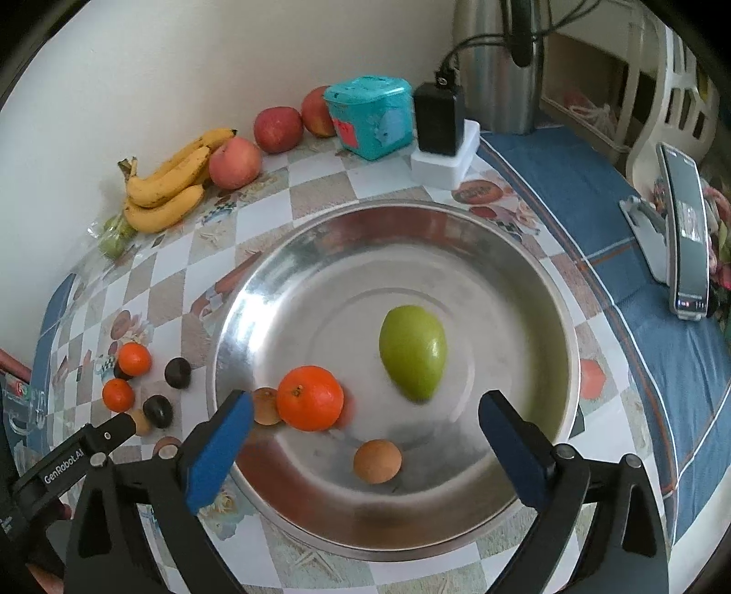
The actual distance between the small tan fruit located at (377, 460) and the green fruit located at (414, 352) is close to 62 millimetres.
The point at (504, 401) is at a depth of 93 millimetres.
From where the picture was taken, the small tan fruit located at (377, 460) is about 135 millimetres away.
The green fruit located at (414, 352) appears at a camera distance of 146 millimetres.
Of the two, the point at (337, 342) and the point at (538, 379), the farther is the point at (337, 342).
The distance from the camera to the point at (321, 170) is 292 millimetres.
The point at (226, 120) sits 332 millimetres from the camera.
